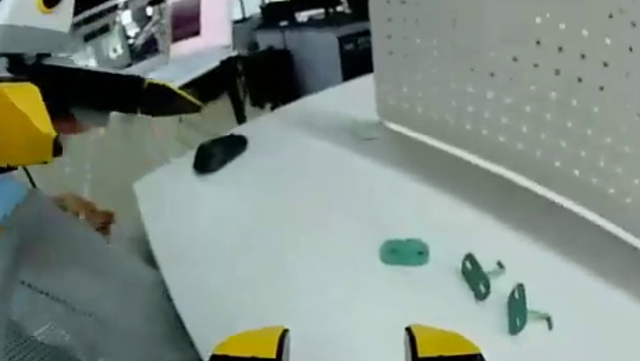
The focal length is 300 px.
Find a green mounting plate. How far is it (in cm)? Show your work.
Position in the image: (398, 252)
Edge pixels: (380, 252), (429, 252)
Size in the image = 429 - 380 = 49 px
True size: about 4.5 cm
Depth = focal length * true size / size in the image = 300 * 4.5 / 49 = 27.6 cm
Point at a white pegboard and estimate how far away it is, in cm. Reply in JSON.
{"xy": [543, 53], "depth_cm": 23.3}
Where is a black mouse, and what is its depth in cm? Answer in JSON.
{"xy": [216, 152], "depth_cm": 42.1}
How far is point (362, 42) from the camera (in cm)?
225.1
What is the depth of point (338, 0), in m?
2.63
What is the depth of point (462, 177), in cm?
35.4
